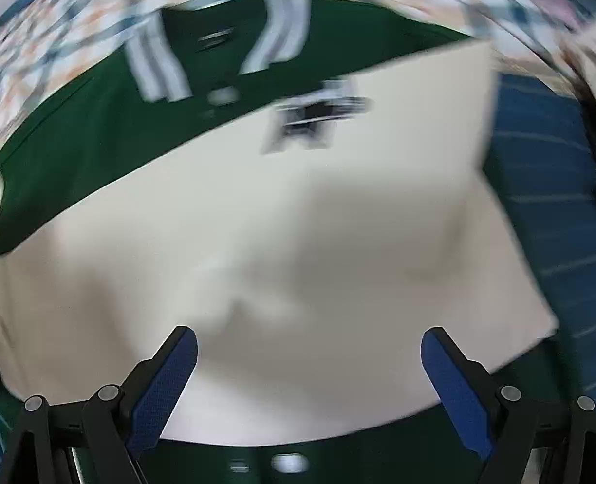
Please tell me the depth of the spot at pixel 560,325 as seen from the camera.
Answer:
18.5 centimeters
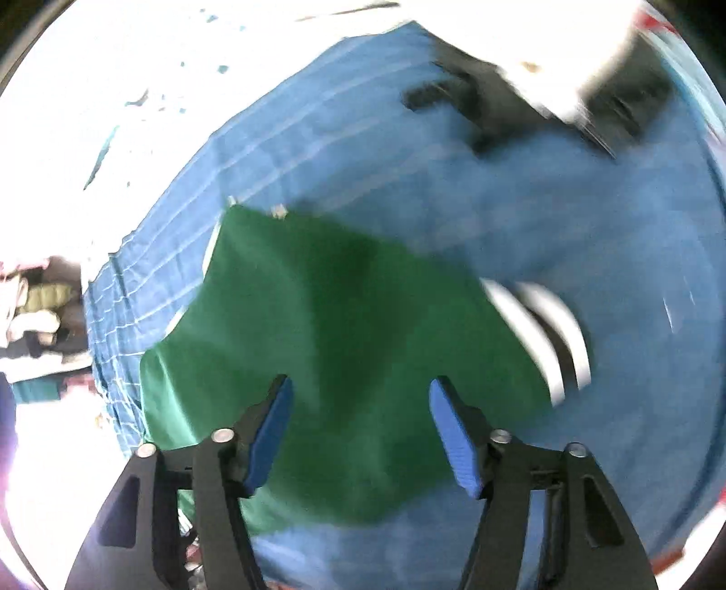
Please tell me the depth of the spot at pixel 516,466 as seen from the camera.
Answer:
5.9 centimeters
